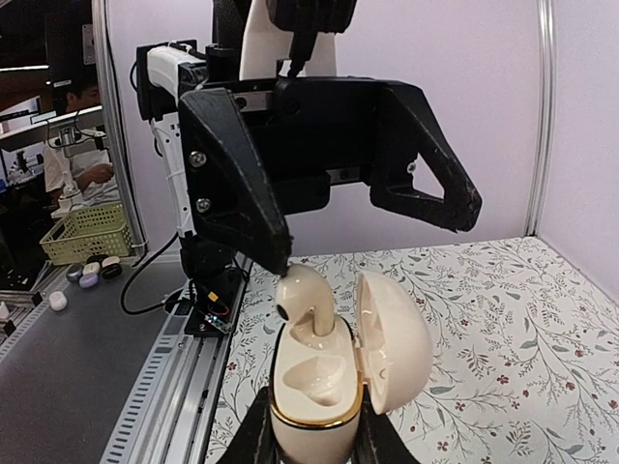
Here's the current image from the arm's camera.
- What distance is the spot at pixel 479,50 from the camera at?
(A) 37.3 cm
(B) 14.7 cm
(C) 59.3 cm
(D) 23.5 cm
- C
- Distance of the spot at pixel 350,158 relative to the spot at pixel 294,299?
(A) 10.3 cm
(B) 18.8 cm
- A
- Checking: how far is the spot at pixel 444,290 from my camera right now?
(A) 56.3 cm
(B) 121.9 cm
- A
- What distance is the spot at pixel 268,73 from the camera at?
(A) 13.8 cm
(B) 20.6 cm
- A
- Camera distance of the spot at pixel 294,299?
(A) 9.0 cm
(B) 5.3 cm
- A
- How far would I have to move to get from the spot at pixel 479,50 to the spot at pixel 268,73 in a straight line?
(A) 68.6 cm
(B) 31.9 cm
- A
- Which is nearer to us in this shot, the spot at pixel 350,158 or the spot at pixel 416,48?
(A) the spot at pixel 350,158
(B) the spot at pixel 416,48
- A
